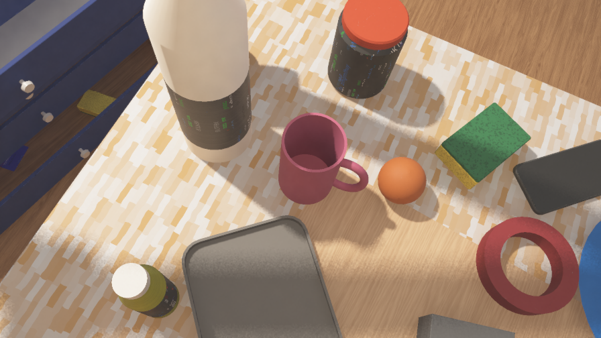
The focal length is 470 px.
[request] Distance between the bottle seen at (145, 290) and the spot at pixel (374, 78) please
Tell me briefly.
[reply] Roughly 0.372 m in a straight line.
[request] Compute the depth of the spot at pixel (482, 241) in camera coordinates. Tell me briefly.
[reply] Approximately 0.581 m.
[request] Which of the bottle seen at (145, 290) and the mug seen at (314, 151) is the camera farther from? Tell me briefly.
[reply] The more distant is the mug.
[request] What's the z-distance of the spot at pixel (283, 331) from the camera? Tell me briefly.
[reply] 0.531 m from the camera.
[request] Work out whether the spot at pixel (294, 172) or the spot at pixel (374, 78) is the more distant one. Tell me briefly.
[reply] the spot at pixel (374, 78)
